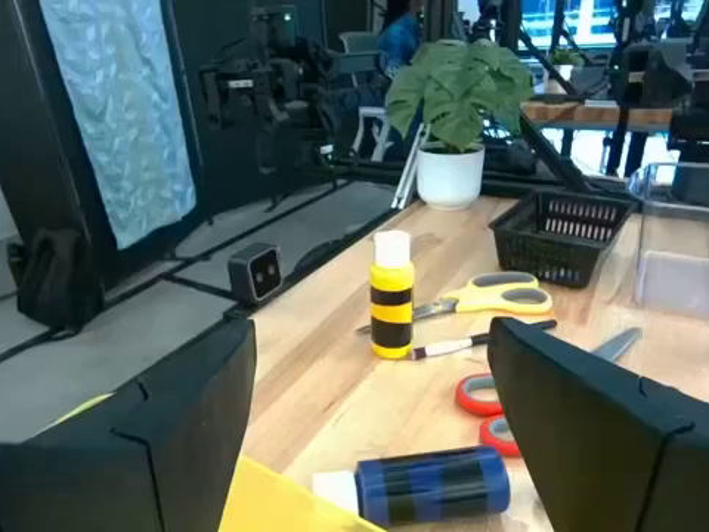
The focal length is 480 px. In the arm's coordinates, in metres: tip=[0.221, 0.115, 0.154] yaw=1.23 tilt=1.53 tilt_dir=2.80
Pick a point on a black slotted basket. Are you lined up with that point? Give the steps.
Black slotted basket: pixel (553, 253)
Spot straight below the gripper: below the picture
Gap right in the picture ≈ 0.186 m
Gap up in the picture ≈ 0.338 m
Picture right, in the arm's axes = (cos(yaw), sin(yaw)) = (cos(1.23), sin(1.23)) = (0.334, 0.942)
Picture up, in the arm's axes = (-sin(yaw), cos(yaw)) = (-0.942, 0.334)
Move = gap right * picture right + gap up * picture up = 0.186 * (0.334, 0.942) + 0.338 * (-0.942, 0.334) = (-0.256, 0.288) m
Goal = tip + move = (0.221, 0.115) + (-0.256, 0.288) = (-0.035, 0.403) m
Length of the move = sqrt((-0.256)^2 + 0.288^2) = 0.385 m
Lined up (within 0.02 m)? 0.385 >= 0.02, so no
